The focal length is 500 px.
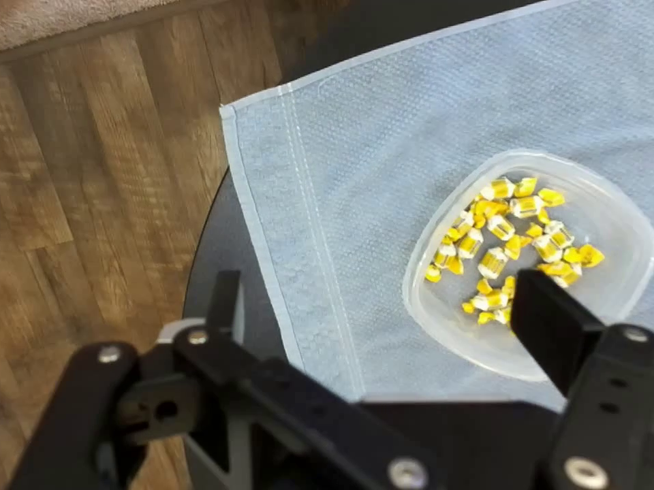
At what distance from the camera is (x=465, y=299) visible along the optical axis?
470 millimetres

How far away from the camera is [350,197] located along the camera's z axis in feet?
1.46

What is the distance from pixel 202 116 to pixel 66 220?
45.4 centimetres

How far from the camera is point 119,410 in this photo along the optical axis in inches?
3.80

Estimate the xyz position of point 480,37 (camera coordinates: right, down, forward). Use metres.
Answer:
(0.120, -0.164, 0.407)

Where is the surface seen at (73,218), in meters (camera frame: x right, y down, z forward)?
(-0.656, -0.068, 1.244)

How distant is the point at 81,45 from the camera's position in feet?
3.67

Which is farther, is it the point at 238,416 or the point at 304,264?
the point at 304,264

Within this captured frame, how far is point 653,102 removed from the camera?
42.5cm

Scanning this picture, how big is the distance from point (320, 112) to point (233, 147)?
8.1 cm

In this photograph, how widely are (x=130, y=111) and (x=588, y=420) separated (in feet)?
4.10

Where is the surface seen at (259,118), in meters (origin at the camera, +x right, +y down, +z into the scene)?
(-0.057, -0.107, 0.420)

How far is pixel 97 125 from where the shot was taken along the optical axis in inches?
46.26

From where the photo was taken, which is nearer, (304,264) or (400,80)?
(400,80)

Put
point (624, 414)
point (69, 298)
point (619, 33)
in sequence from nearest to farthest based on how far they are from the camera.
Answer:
point (624, 414) → point (619, 33) → point (69, 298)

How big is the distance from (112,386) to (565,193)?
0.41 m

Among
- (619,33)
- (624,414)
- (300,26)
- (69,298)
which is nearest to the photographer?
(624,414)

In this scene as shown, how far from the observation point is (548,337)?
0.478 feet

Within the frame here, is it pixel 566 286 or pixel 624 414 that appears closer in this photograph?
pixel 624 414

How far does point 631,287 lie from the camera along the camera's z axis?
0.42 m

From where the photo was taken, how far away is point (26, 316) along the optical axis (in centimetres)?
132.1

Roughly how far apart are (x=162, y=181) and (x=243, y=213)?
856mm

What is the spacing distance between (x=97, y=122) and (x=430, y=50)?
1.01m
